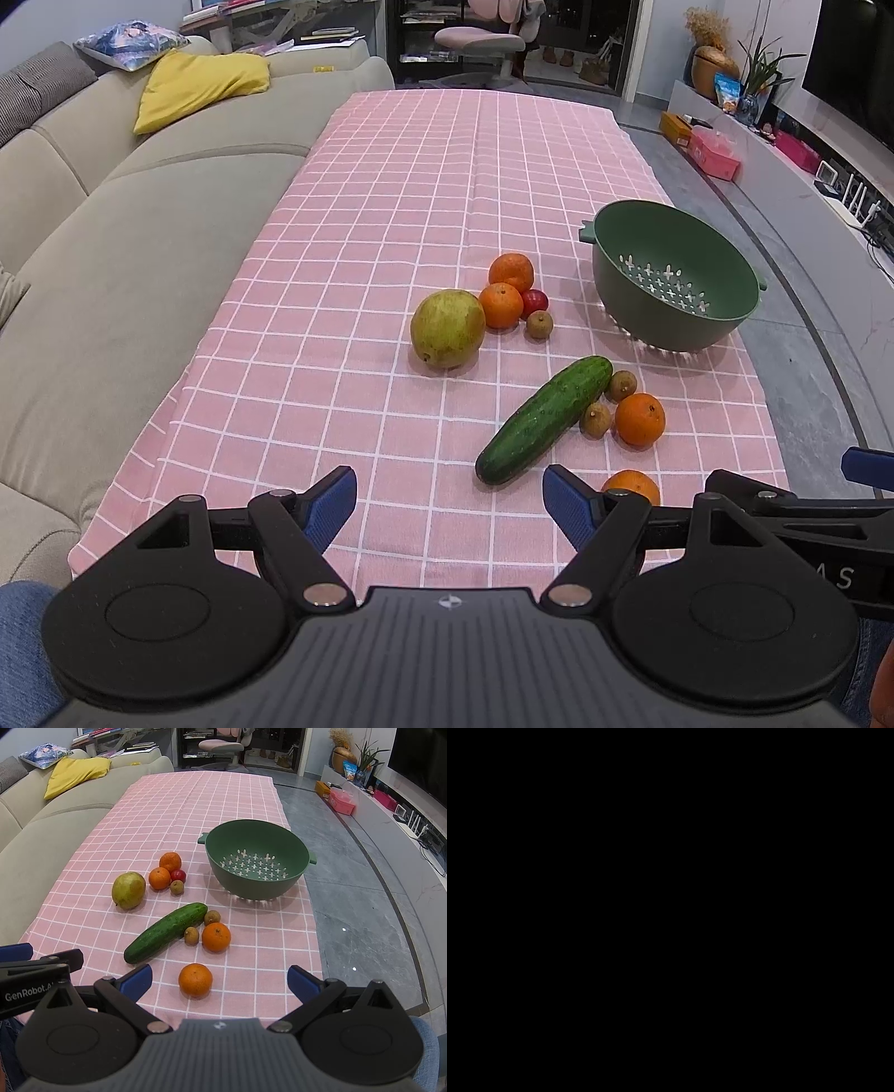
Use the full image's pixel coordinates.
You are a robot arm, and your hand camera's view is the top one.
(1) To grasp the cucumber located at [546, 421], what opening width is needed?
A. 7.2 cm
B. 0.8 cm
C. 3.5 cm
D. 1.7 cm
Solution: C
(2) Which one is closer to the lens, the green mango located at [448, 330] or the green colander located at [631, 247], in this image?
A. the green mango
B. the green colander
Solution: A
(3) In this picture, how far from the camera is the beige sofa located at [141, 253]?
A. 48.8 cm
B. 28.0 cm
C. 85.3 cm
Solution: A
